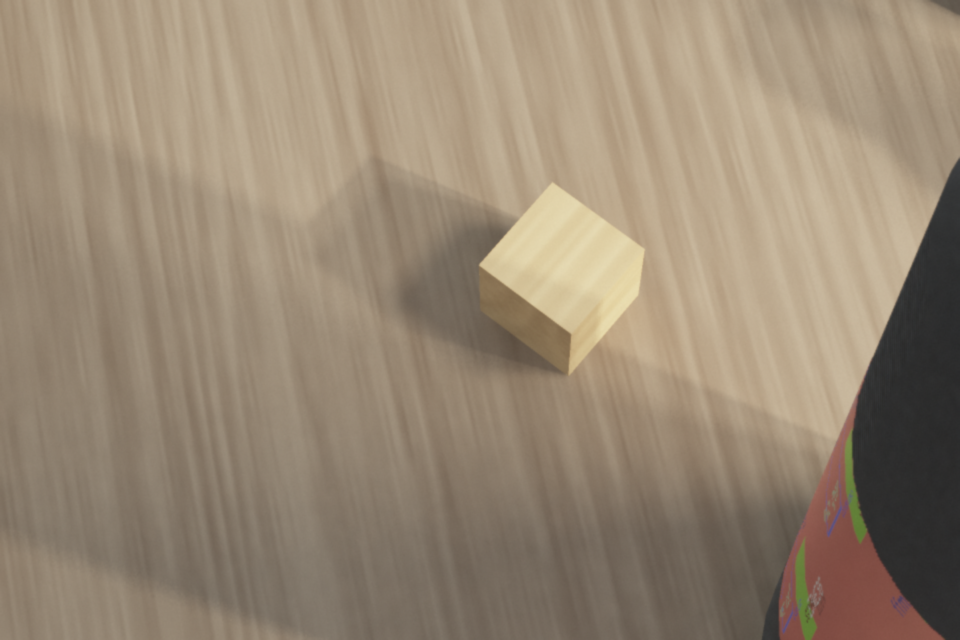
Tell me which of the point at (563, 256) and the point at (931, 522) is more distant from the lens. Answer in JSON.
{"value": "point at (563, 256)"}
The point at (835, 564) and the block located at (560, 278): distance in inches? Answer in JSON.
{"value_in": 5.7}
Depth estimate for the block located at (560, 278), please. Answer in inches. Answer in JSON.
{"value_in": 21.6}
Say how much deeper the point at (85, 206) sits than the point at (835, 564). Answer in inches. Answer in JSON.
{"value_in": 6.5}
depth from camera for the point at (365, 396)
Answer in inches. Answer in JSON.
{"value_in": 22.4}
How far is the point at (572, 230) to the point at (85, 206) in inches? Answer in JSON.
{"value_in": 5.2}
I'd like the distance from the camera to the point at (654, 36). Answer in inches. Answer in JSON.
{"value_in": 23.9}
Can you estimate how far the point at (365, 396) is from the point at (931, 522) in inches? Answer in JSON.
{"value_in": 9.3}
